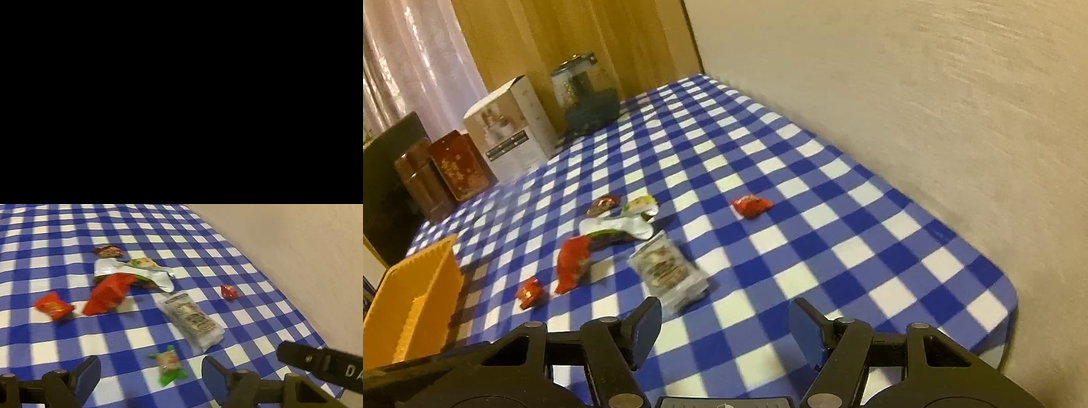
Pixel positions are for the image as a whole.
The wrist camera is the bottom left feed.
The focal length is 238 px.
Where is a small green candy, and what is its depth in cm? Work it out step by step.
Location: (167, 364)
Opposite edges: (160, 352), (173, 381)
Span in the image = sqrt((173 - 160)^2 + (381 - 352)^2) = 32 px
Physical span: about 3.4 cm
Depth = focal length * physical span / span in the image = 238 * 3.4 / 32 = 25.3 cm
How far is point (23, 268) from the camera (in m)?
0.322
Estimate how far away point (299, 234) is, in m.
0.365
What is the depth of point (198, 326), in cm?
27.7
